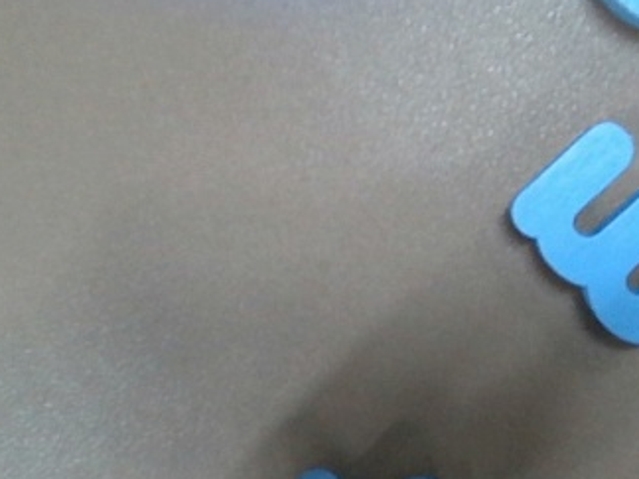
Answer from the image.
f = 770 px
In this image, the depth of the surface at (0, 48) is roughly 15 cm.
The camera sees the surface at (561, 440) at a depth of 14 cm.
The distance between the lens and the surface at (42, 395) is 15 cm.
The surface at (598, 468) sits 14 cm from the camera.
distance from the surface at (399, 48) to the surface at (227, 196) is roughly 4 cm
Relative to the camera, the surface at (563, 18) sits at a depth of 13 cm.
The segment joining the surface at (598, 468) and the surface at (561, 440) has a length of 1 cm.
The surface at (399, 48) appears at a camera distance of 14 cm.
